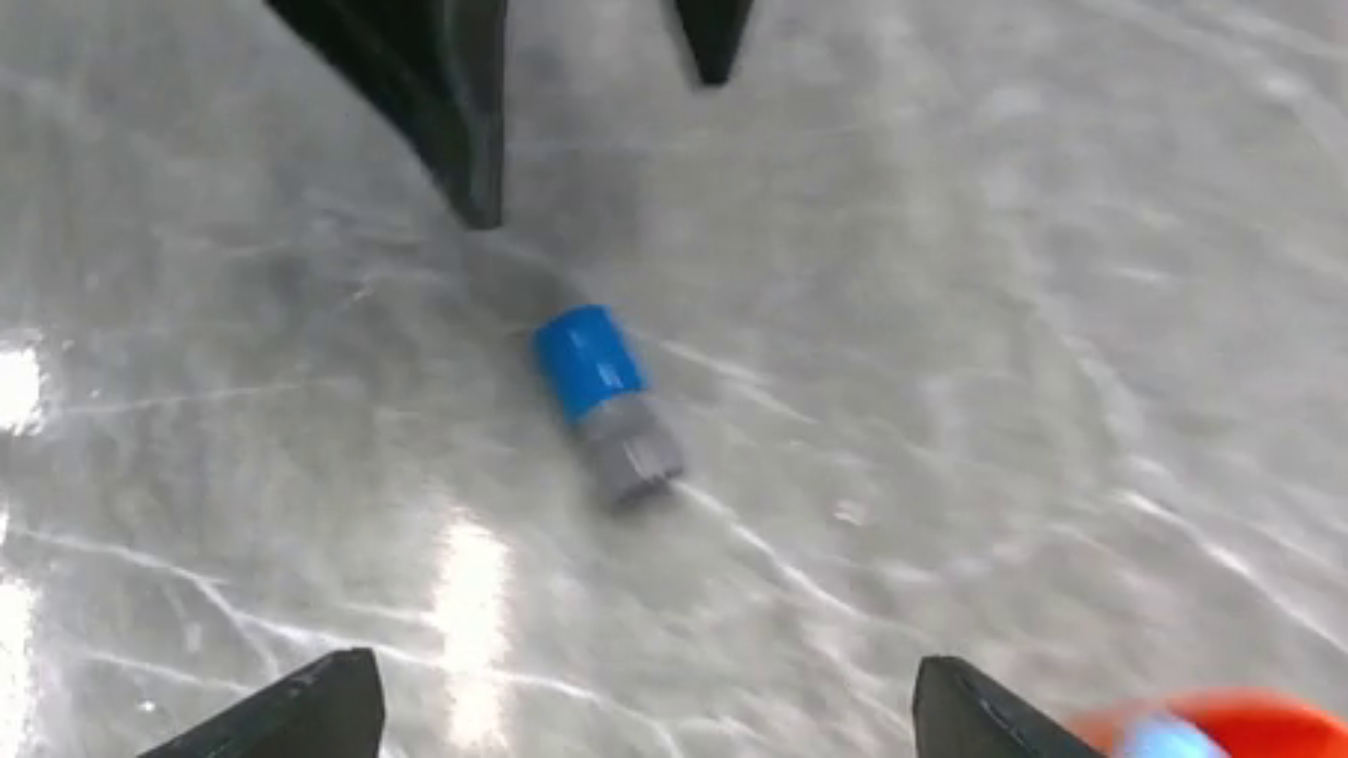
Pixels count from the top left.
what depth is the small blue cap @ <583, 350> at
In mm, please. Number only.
370
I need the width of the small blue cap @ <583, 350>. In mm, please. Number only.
27
